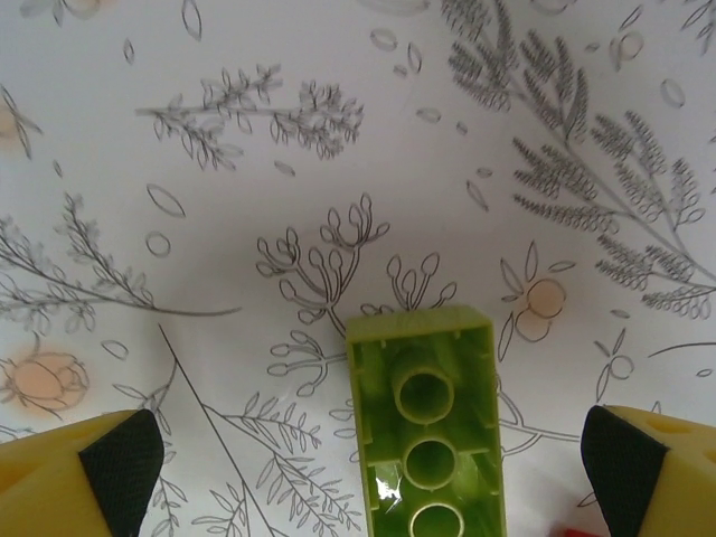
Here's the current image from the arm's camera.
Tell me how far the end effector's fingertips are from the lime green lego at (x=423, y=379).
2 cm.
